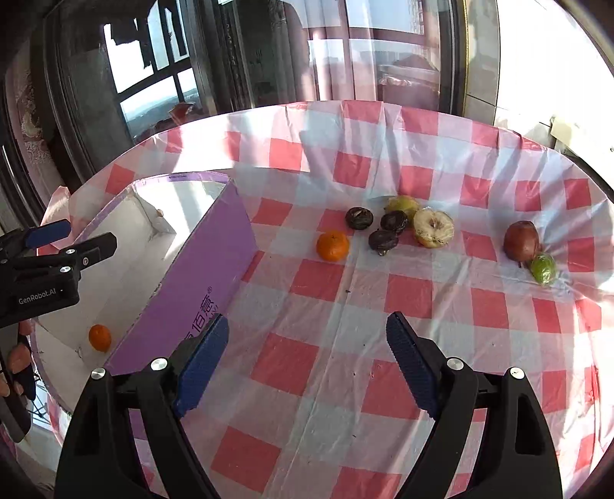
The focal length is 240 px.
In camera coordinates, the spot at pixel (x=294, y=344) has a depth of 9.2 in.
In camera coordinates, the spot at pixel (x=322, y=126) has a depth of 12.7 in.
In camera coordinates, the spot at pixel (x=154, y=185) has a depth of 12.5 in.
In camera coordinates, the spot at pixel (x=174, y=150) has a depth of 15.0 in.
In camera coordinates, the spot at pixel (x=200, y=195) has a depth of 11.9 in.
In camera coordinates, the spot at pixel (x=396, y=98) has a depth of 19.1 in.
